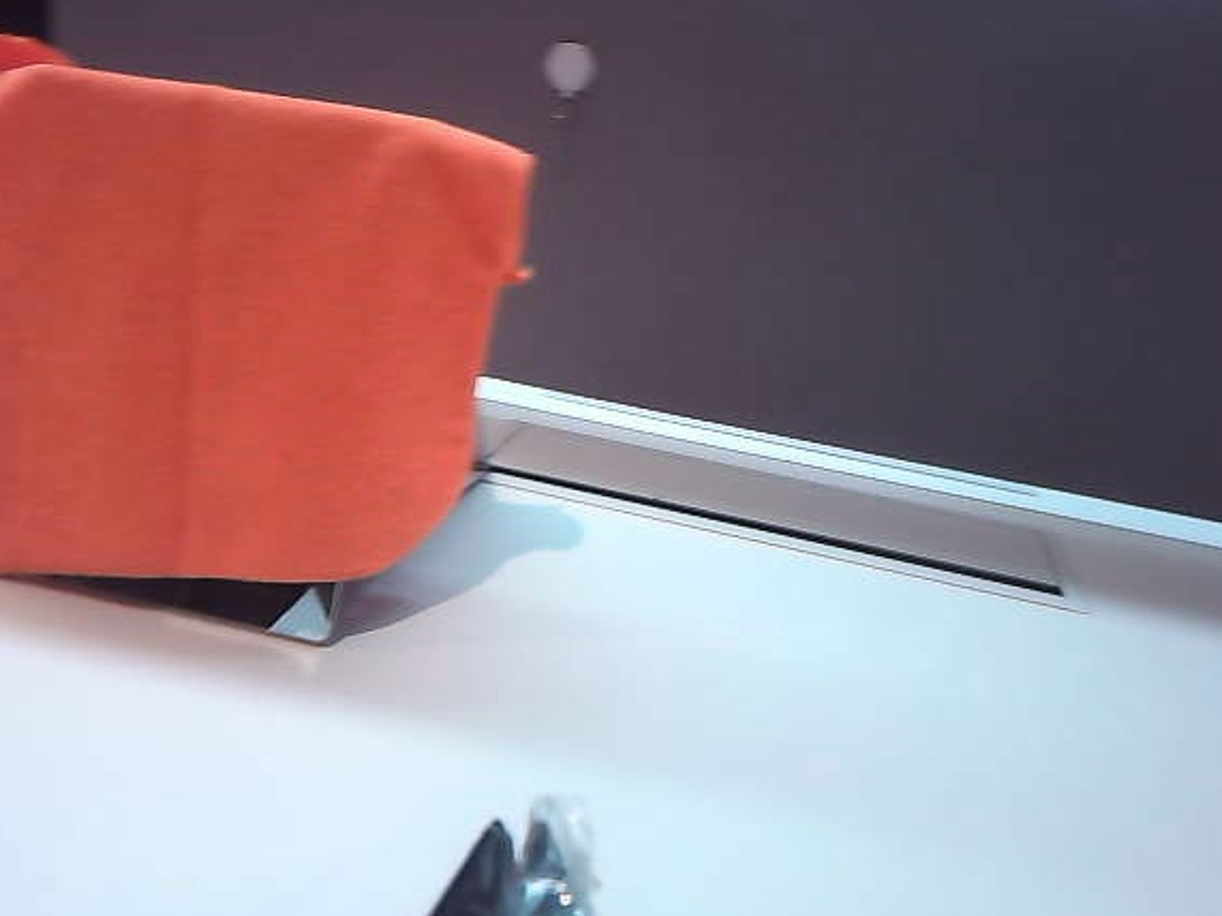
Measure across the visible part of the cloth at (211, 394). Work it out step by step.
Physical size ≈ 21.6 cm
Opposite edges: (201, 577), (230, 90)
Apparent size = √((230 − 201)² + (577 − 90)²) = 488 px
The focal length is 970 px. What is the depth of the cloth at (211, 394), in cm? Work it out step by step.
Depth = focal length × physical size ÷ apparent size = 970 × 21.6 ÷ 488 = 42.9 cm
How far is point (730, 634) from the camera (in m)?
0.491
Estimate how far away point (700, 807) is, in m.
0.372
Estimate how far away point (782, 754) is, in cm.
40.7
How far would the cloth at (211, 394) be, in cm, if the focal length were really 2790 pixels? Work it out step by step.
Depth = focal length × physical size ÷ apparent size = 2790 × 21.6 ÷ 488 = 123.5 cm
